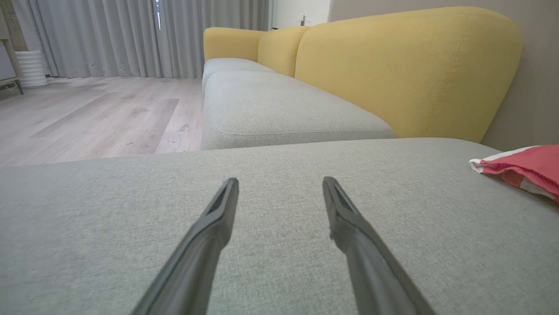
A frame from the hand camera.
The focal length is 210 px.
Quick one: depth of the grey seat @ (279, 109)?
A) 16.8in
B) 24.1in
B)
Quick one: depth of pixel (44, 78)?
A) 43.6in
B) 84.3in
B)
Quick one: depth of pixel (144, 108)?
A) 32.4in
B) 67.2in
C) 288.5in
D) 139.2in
B)
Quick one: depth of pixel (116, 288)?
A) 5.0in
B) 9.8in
A)
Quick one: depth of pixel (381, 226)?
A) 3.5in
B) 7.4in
B)
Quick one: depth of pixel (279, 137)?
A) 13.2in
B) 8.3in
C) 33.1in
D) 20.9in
D)
